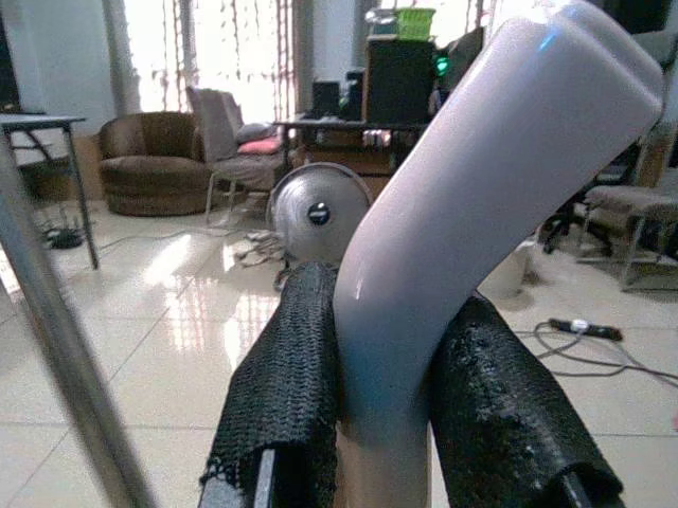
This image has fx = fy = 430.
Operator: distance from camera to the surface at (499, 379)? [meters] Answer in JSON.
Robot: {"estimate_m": 0.061}
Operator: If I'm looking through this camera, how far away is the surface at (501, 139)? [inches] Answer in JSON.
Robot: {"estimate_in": 2.4}
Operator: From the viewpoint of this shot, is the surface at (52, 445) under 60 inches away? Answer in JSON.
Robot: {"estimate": true}
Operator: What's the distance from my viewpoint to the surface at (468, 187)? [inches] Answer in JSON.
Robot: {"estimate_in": 2.5}
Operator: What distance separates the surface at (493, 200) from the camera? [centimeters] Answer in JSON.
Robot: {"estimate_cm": 6.4}
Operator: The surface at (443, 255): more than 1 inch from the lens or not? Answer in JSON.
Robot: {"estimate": true}
